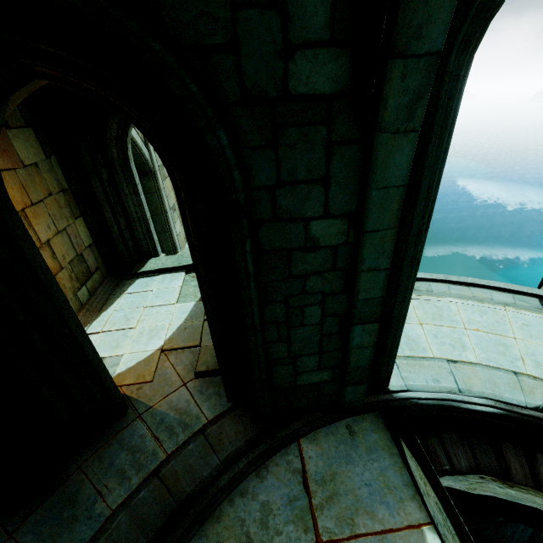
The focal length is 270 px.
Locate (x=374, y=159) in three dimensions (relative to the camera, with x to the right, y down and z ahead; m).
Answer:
(0.88, -0.96, 2.31)

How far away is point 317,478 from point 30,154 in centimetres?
802

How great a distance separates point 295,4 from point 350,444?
16.3 feet

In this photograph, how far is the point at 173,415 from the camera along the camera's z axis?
177 inches

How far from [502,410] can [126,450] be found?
5.78 m

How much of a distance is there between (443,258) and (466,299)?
49.9m

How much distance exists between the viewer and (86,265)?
23.7 ft

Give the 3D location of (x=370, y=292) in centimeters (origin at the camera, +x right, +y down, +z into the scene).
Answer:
(113, 24, 311)

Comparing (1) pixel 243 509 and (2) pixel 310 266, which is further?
(1) pixel 243 509

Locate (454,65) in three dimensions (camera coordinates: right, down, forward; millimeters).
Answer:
(1527, -1718, 2268)

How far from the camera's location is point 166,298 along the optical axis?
7.31 meters

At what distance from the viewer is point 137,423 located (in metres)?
4.42

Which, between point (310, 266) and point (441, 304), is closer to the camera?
point (310, 266)

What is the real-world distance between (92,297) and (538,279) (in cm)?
4904

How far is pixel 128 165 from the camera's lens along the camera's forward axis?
7879 mm

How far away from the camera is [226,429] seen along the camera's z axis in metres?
4.24

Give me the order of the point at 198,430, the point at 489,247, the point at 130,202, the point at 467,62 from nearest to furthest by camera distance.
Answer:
1. the point at 467,62
2. the point at 198,430
3. the point at 130,202
4. the point at 489,247

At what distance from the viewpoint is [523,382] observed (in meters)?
4.60

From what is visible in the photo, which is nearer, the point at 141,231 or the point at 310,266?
the point at 310,266

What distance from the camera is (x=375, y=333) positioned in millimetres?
3475

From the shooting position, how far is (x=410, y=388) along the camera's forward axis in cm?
464

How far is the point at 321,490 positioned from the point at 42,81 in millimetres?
5313

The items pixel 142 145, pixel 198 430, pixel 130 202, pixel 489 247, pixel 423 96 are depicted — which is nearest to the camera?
pixel 423 96
